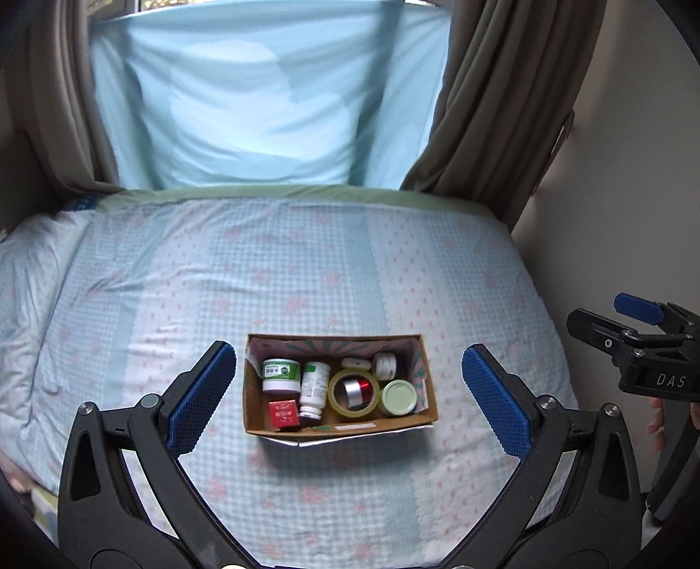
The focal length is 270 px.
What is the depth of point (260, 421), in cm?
40.3
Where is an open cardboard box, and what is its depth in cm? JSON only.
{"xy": [427, 387], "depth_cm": 42.8}
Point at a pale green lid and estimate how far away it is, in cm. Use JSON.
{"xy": [397, 397], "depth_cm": 45.5}
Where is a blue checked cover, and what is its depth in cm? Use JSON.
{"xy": [306, 272], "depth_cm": 63.4}
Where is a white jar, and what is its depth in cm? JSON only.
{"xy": [385, 366], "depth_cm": 47.7}
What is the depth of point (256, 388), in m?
0.423
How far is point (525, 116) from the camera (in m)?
0.648
